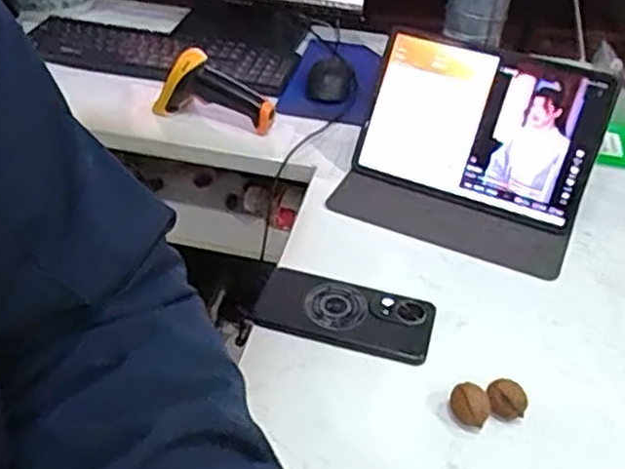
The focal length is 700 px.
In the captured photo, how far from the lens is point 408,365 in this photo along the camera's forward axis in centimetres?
62.2

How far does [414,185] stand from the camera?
0.817 m

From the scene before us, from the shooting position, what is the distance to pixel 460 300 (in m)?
0.689

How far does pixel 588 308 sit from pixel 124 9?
2.704 feet

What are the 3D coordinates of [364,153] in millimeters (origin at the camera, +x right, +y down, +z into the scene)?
(63, -98, 844)

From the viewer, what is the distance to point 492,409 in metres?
0.577

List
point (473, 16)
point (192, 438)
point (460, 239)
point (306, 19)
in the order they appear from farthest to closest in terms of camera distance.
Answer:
point (306, 19)
point (473, 16)
point (460, 239)
point (192, 438)

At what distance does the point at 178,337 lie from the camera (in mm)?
283

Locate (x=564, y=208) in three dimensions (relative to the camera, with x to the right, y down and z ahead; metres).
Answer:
(0.273, -0.029, 0.762)

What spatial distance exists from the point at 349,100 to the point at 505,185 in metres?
0.250

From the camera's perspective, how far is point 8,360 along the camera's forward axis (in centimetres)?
25.0

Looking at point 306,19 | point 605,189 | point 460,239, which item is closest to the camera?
point 460,239

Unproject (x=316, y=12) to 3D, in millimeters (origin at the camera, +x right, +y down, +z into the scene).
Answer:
(6, -364, 1135)

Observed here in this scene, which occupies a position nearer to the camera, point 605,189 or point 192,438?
point 192,438

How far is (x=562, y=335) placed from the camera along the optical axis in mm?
661

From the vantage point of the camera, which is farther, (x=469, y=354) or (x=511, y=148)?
(x=511, y=148)

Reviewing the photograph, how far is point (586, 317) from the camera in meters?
0.678

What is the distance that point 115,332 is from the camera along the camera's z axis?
0.900ft

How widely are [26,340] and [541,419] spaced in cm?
46.3

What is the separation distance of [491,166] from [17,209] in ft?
2.071

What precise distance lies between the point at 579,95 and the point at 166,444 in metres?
0.645

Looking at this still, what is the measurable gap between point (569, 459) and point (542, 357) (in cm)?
10.2

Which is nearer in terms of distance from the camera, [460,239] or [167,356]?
[167,356]
